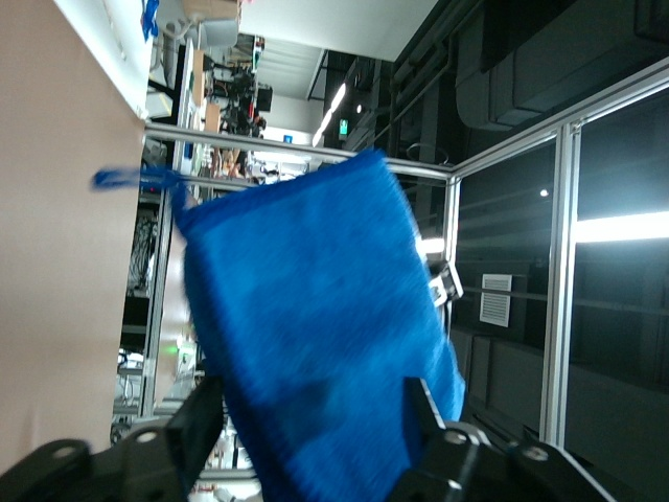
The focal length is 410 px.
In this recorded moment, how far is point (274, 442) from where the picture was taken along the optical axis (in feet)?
0.469

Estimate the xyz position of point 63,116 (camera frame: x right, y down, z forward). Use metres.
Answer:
(-0.559, -0.283, 0.818)

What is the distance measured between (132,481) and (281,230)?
0.330 ft

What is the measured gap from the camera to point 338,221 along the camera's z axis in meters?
0.179

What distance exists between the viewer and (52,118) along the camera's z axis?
0.782 metres

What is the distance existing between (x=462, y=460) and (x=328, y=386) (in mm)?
65

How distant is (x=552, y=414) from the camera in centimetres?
88.9

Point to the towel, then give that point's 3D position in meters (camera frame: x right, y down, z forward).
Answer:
[314, 324], at (-0.009, 0.027, 0.161)

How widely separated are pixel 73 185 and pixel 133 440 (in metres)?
0.971

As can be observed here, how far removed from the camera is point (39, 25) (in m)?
0.711

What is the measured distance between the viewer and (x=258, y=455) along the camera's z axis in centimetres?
14.6

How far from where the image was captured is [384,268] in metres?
0.180

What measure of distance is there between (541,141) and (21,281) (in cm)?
119.9

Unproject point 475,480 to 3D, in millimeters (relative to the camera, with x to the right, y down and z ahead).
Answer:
(35, 57, 102)

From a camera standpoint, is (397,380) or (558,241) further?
(558,241)

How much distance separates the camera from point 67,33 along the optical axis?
0.807 m

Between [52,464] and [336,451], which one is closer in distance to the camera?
[52,464]

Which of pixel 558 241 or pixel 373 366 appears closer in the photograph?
pixel 373 366
